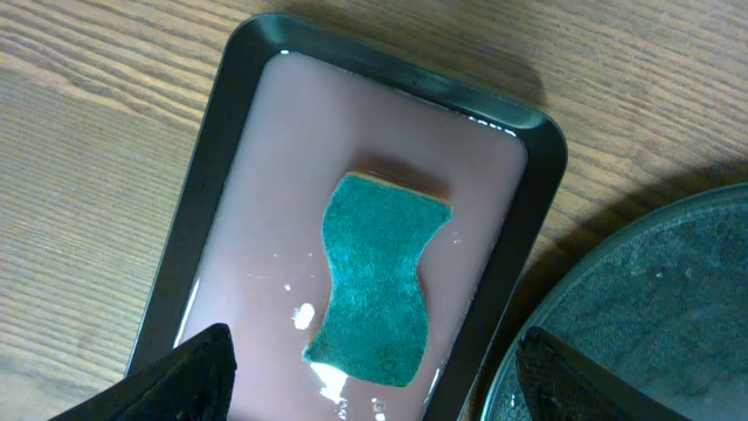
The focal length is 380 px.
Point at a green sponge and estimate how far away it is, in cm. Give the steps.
Position in the image: (382, 221)
Endpoints: (356, 376), (393, 185)
Size in the image = √((393 − 356)² + (376 − 185)²) = 195 px
Real size ≈ 11.5 cm
Depth = focal length × real size / size in the image = 380 × 11.5 / 195 = 22.4 cm
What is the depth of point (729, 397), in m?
0.250
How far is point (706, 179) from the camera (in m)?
0.238
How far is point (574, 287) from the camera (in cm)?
24.1
